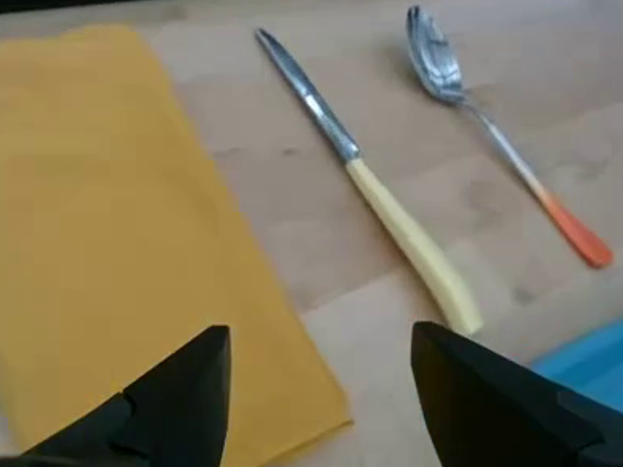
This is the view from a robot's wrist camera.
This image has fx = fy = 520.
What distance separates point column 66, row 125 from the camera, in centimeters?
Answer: Looks like 24.7 cm.
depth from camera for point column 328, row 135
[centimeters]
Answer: I'd estimate 30.5 cm.
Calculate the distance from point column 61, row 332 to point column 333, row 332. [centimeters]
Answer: Just about 12.0 cm.
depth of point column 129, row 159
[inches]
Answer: Estimated at 9.8 in.
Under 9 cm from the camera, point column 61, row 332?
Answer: No
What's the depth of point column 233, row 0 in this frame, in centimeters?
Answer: The camera is 34.2 cm from point column 233, row 0.
